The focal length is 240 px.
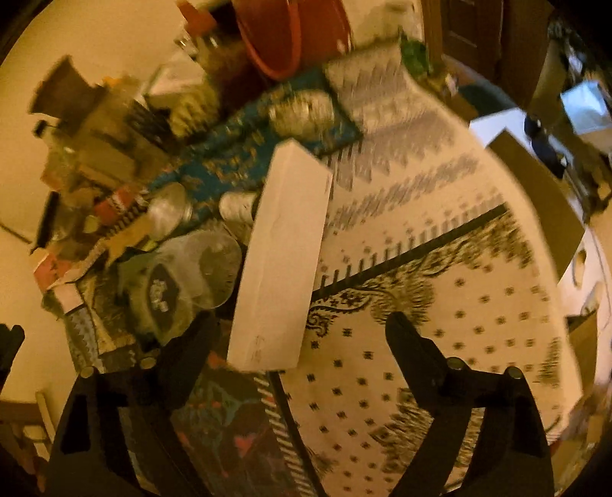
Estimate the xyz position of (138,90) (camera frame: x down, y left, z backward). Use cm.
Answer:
(-24.3, 23.9, -22.3)

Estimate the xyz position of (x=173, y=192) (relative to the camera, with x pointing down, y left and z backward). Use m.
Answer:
(-0.066, 0.136, -0.223)

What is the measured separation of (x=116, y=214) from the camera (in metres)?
0.226

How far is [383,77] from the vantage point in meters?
0.164

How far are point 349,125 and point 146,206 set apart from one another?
23.5 cm

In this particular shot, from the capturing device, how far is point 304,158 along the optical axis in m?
0.160

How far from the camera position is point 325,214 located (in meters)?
0.174

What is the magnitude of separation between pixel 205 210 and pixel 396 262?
0.173m

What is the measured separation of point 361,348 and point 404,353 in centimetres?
7.0

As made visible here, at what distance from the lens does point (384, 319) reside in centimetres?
14.9

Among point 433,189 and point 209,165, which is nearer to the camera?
point 433,189

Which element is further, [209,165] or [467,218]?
[209,165]

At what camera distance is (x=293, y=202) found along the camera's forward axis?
0.155 metres

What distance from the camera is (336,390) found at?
0.150 meters

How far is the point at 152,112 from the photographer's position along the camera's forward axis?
240 mm

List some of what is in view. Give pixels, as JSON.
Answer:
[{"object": "long white box", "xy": [284, 260]}, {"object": "cup", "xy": [165, 294]}]

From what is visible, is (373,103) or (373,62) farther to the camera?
(373,103)

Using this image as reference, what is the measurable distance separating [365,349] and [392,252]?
71 millimetres
